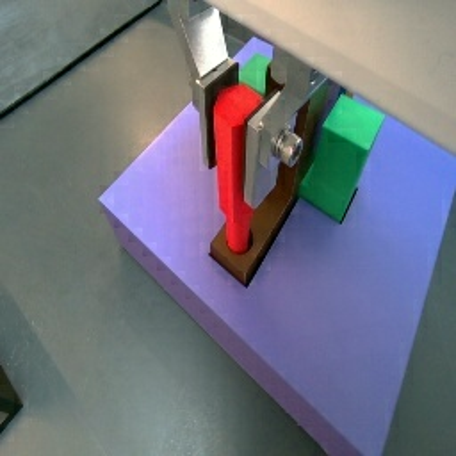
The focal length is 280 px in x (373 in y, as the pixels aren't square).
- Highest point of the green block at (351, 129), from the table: 0.108 meters
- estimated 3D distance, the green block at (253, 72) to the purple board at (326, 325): 0.140 meters
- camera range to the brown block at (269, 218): 0.200 meters
